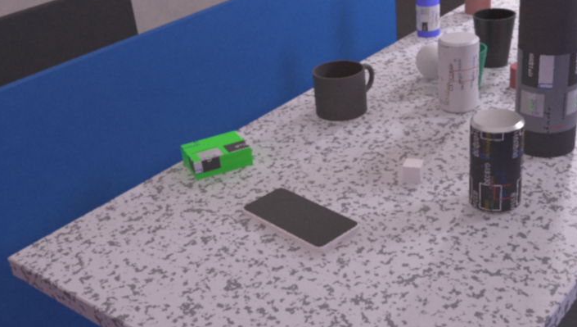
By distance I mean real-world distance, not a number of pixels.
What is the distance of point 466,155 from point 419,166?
0.356ft

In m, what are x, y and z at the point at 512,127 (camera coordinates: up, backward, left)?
(0.043, -0.874, -0.270)

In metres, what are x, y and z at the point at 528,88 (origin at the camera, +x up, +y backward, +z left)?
(0.104, -1.015, -0.335)

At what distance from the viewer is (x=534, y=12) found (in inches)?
37.87

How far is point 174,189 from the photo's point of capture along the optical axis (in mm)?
1080

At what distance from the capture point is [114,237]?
980 mm

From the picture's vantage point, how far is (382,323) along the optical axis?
0.768m

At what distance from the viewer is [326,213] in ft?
3.149

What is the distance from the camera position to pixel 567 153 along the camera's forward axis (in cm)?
104.8

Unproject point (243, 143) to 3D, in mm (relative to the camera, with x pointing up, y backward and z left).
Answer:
(30, -1124, 69)

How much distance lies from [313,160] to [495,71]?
45.4 cm

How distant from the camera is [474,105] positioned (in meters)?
1.207

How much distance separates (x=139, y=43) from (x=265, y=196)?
1.681 ft

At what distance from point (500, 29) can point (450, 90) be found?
0.220m

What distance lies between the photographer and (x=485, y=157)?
2.934 ft

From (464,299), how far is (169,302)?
1.093ft

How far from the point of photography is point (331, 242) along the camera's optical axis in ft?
2.954
